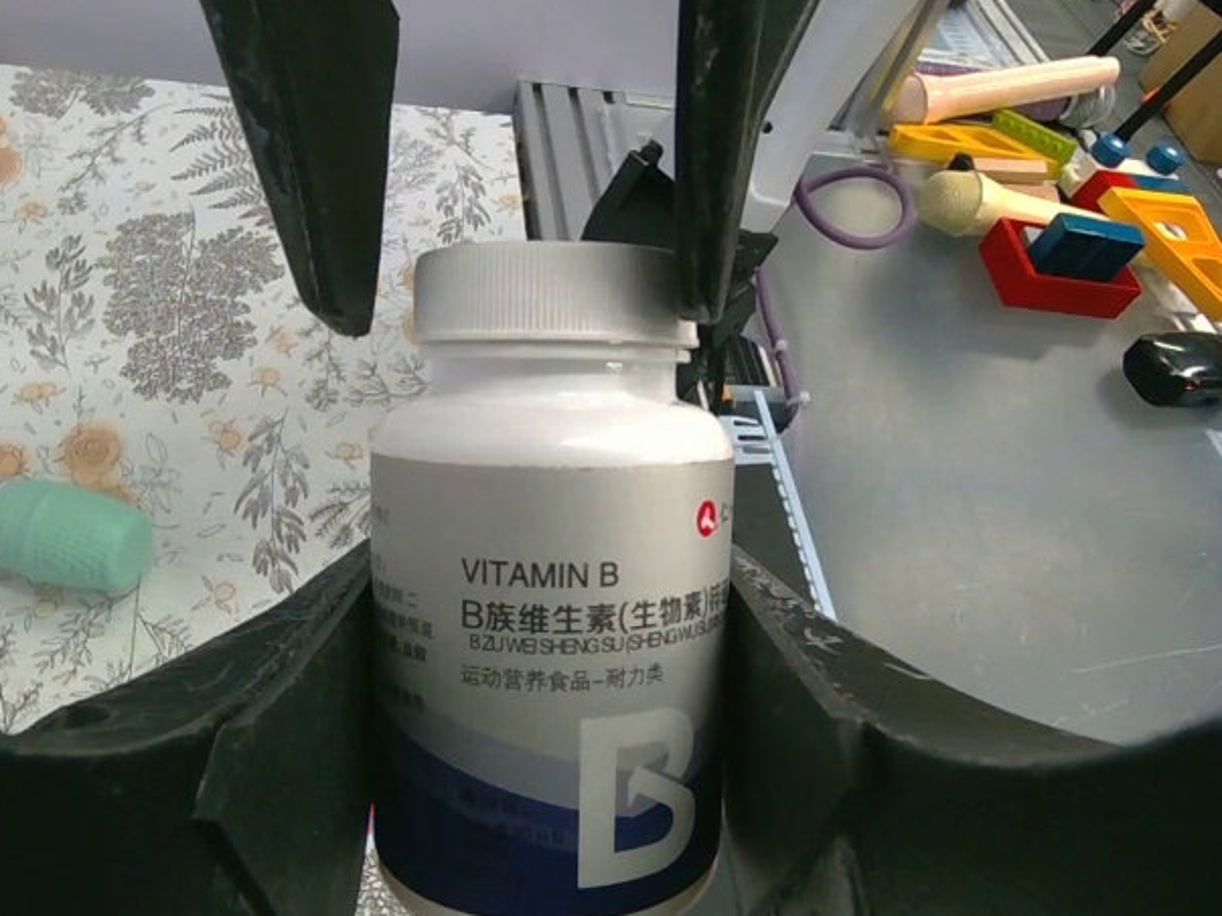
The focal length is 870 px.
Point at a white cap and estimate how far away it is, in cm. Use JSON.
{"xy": [501, 290], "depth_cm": 10.4}
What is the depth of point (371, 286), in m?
0.12
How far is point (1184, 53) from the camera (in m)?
1.68
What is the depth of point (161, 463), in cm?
44.7
